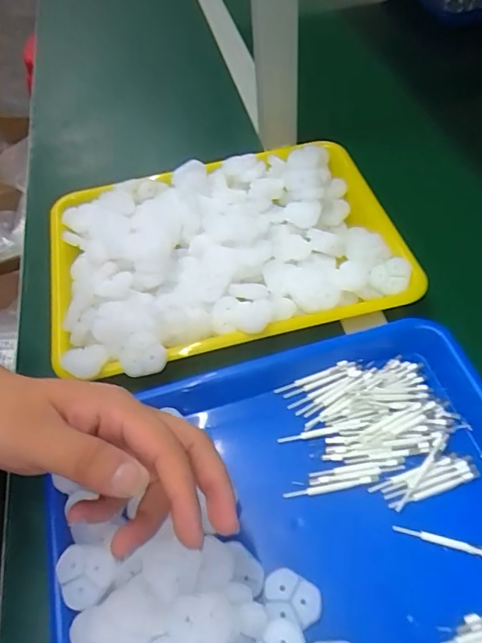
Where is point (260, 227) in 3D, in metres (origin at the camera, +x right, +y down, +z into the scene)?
(0.019, -0.091, 0.480)

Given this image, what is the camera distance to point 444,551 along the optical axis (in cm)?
32.8

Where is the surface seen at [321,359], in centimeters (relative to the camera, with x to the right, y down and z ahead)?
(6.8, 3.2, 41.3)

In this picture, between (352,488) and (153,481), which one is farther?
(352,488)

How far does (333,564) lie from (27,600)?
203 mm

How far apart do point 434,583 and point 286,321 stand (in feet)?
0.715

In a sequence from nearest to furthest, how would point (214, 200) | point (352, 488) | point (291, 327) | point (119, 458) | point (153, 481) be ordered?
point (119, 458) → point (153, 481) → point (352, 488) → point (291, 327) → point (214, 200)

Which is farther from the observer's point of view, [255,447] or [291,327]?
[291,327]

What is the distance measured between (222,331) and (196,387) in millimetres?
57

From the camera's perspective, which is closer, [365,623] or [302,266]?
[365,623]

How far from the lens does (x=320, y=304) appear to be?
437mm

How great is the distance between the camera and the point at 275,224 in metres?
0.497

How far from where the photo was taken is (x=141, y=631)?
283 mm

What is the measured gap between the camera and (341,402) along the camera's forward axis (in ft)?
1.287

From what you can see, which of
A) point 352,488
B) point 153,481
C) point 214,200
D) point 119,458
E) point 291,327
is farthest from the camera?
point 214,200

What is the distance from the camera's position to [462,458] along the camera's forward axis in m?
0.363

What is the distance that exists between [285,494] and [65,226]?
0.343 metres

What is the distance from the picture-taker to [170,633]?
287 mm

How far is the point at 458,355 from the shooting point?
0.402 metres

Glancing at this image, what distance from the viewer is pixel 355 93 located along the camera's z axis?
83.7 cm

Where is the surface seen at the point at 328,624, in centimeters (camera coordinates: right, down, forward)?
(5.6, 19.3, 31.6)

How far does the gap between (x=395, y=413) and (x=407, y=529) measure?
83 mm

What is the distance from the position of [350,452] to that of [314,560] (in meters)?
0.080
